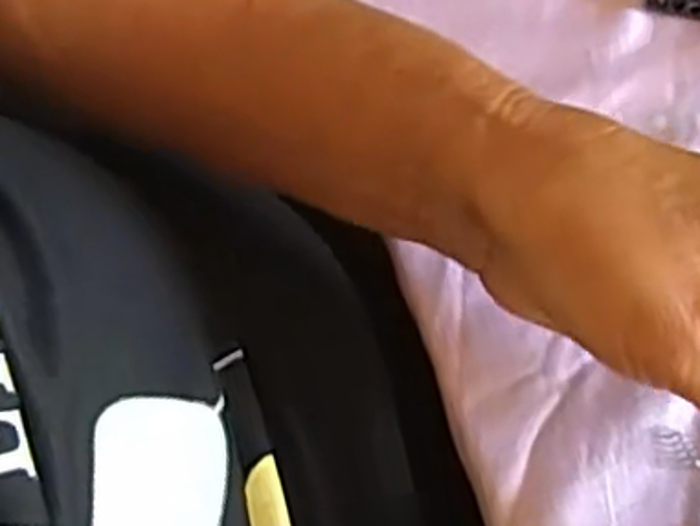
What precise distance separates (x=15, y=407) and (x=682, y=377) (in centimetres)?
14.3

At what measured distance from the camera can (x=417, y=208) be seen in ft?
0.887

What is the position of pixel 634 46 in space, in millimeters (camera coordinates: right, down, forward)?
(104, -78, 366)

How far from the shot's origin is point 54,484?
0.215 metres

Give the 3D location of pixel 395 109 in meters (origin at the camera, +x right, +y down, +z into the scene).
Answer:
(0.012, -0.039, 0.262)

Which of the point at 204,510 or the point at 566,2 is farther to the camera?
the point at 566,2

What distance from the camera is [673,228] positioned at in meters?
0.227

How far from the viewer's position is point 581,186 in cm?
23.2

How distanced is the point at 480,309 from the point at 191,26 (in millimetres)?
128

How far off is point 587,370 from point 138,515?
0.154 meters

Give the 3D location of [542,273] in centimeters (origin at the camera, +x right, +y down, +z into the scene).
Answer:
(4.6, 0.2, 23.9)

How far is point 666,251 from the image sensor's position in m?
0.225

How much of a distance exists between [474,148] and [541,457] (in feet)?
0.383

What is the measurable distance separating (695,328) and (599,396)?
4.14 inches

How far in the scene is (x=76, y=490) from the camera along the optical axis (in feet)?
0.739

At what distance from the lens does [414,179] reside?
264 millimetres

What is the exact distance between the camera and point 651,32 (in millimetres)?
365

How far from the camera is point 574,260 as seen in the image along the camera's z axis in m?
0.231

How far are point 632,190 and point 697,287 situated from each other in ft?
0.088
